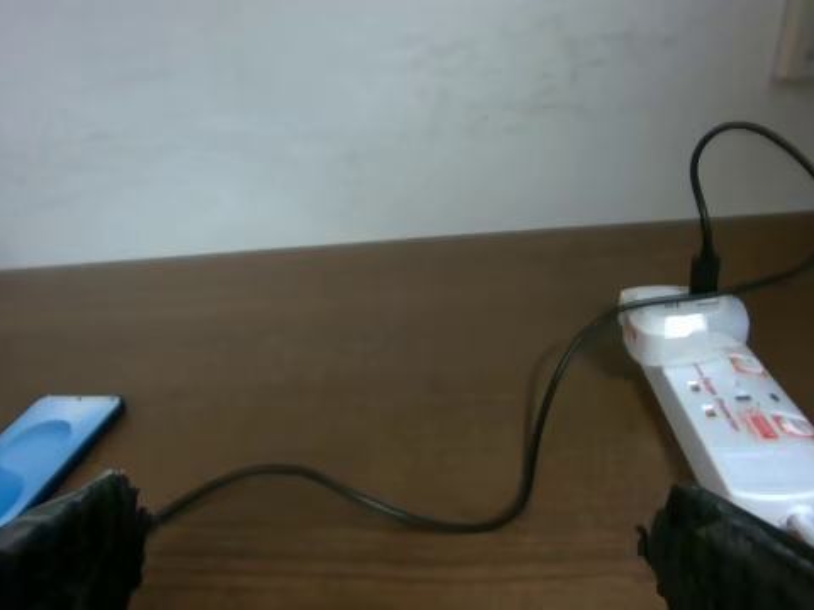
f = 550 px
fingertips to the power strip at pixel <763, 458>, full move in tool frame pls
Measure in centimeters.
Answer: It's 18.1 centimeters right, 11.4 centimeters down and 14.7 centimeters forward in the gripper's frame.
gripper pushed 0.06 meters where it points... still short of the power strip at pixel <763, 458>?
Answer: Yes
